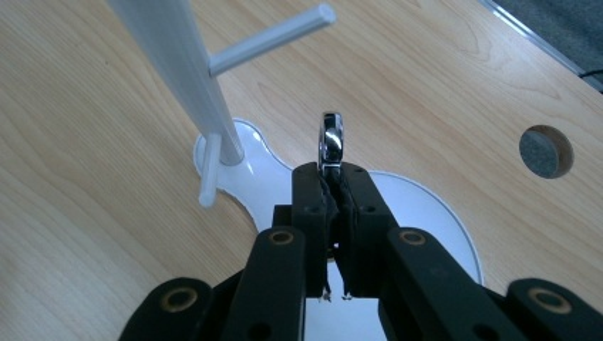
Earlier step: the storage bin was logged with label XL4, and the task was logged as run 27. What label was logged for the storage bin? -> The storage bin was logged with label XL4.
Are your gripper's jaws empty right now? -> No, they aren't.
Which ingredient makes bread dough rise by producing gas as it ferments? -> Yeast
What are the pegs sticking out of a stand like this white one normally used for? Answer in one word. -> Hanging
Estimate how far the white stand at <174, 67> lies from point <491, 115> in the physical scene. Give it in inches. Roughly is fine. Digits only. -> 11
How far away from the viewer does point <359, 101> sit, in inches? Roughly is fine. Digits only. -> 11
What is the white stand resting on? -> The white stand is on a light wood-grain tabletop.
